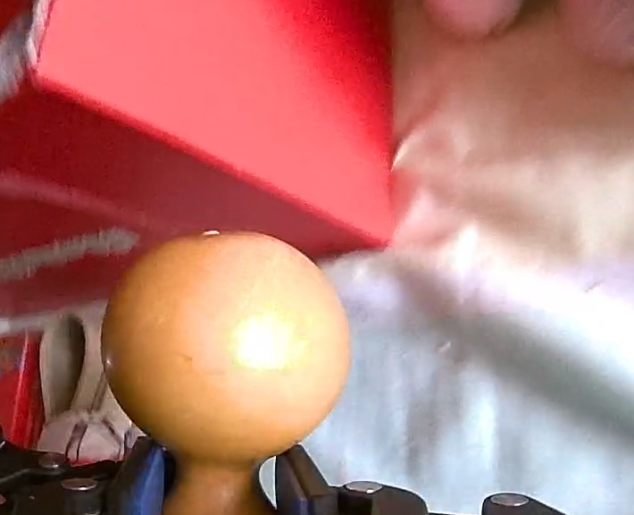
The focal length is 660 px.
Give me the depth of the surface at column 367, row 449. Give it in centimeters. Answer: Approx. 19.2 cm
what is distance of the wooden gourd seen at column 227, row 373 to the camera
Give it in centimeters. Answer: Approx. 9.9 cm
Does the surface at column 11, row 350 or the surface at column 452, row 259 sit farther from the camera? Answer: The surface at column 11, row 350
What depth would a depth sensor at the camera report for the surface at column 361, row 12 (centimeters)? Answer: Approx. 23.0 cm
I'm trying to figure out if the surface at column 527, row 171 or the surface at column 132, row 56 is closer to the camera. Which? Answer: The surface at column 132, row 56
does the surface at column 496, row 170 exceed 26 cm in distance from the camera
(Y/N) Answer: N
